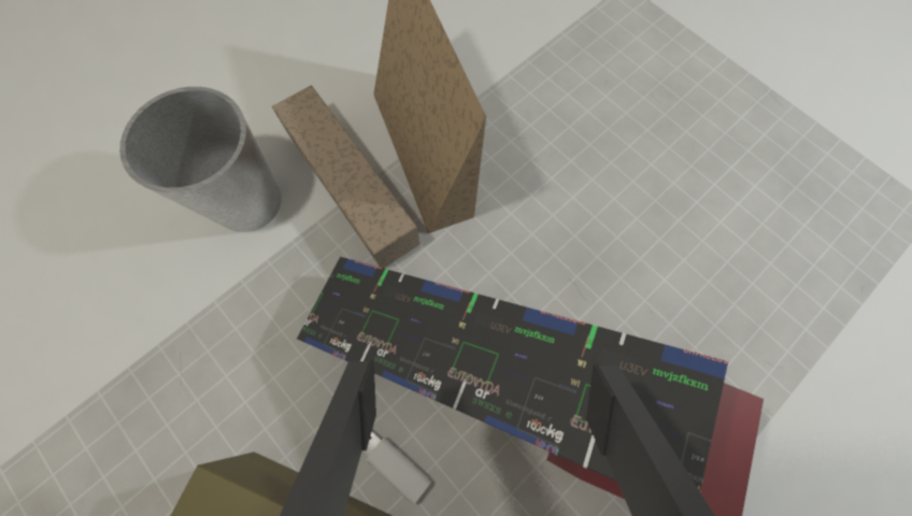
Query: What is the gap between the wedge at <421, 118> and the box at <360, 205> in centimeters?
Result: ~1.0 cm
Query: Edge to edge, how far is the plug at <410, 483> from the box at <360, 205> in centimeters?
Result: ~10.5 cm
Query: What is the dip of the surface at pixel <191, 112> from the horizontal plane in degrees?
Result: ~83 deg
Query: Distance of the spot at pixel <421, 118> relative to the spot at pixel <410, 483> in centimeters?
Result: ~22.6 cm
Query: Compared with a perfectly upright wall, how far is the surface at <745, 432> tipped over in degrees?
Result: ~90 deg
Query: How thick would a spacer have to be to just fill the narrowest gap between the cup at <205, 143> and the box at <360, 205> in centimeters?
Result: ~2.4 cm
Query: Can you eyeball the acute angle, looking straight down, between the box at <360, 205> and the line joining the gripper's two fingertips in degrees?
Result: ~53 deg
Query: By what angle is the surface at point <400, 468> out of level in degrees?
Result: ~1 deg
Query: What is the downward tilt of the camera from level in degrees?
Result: ~71 deg
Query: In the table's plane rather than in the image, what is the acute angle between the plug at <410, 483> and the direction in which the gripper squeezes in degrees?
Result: ~39 deg
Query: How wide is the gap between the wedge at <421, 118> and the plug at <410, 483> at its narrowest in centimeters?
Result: ~13.7 cm
